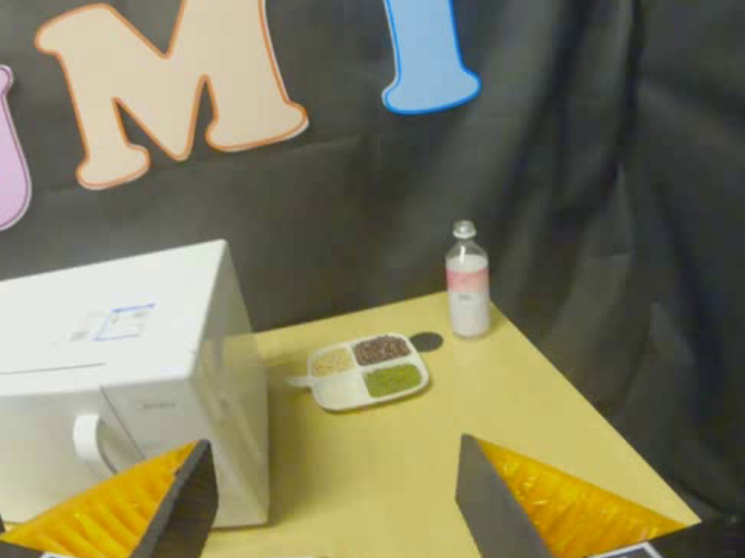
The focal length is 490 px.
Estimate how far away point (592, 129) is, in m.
0.757
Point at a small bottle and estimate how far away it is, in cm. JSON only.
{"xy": [469, 281], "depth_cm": 66.4}
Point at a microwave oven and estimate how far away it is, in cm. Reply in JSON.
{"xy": [72, 377], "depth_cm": 34.1}
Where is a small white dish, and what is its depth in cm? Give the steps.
Position in the image: (364, 370)
Endpoints: (298, 387), (422, 358)
Apparent size = √((422 − 298)² + (387 − 358)²) = 127 px
Actual size ≈ 17.8 cm
Distance from the camera = focal length × actual size ÷ apparent size = 490 × 17.8 ÷ 127 = 68.7 cm
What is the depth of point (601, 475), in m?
0.402
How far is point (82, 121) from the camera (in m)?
0.646
